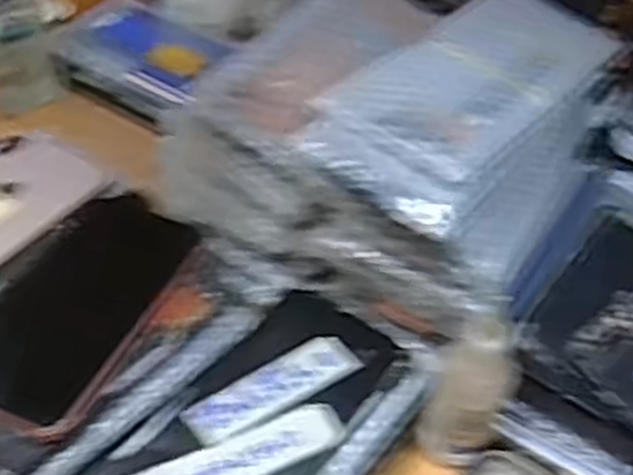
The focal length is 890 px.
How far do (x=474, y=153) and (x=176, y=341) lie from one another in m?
0.182

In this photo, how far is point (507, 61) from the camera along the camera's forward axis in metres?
0.465

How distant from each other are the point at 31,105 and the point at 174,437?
0.331m

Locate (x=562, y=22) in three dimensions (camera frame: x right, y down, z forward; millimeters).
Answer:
(139, -122, 495)

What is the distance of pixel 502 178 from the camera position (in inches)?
16.52

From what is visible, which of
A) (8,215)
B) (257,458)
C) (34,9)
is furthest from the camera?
(34,9)

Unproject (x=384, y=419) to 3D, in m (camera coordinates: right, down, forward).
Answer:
(0.034, 0.090, 0.438)

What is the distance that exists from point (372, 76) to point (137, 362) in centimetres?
18.8

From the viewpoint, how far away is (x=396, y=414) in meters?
0.441

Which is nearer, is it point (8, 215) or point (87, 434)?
point (87, 434)

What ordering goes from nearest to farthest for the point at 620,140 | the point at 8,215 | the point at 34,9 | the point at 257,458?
the point at 257,458 → the point at 8,215 → the point at 620,140 → the point at 34,9

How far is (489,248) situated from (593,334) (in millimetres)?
88

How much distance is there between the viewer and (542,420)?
1.498ft

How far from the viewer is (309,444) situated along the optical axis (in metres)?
0.413

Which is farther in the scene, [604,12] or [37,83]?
[37,83]

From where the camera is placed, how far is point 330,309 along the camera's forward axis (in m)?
0.468

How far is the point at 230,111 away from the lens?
0.453m

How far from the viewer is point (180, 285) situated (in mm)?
482

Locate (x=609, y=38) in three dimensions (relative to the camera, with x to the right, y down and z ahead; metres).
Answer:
(0.164, -0.111, 0.487)

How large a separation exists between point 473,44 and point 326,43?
0.266 ft

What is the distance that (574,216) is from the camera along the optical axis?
0.528 meters

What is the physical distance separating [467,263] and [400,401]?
0.082 m

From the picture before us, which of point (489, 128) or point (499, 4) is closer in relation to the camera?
point (489, 128)
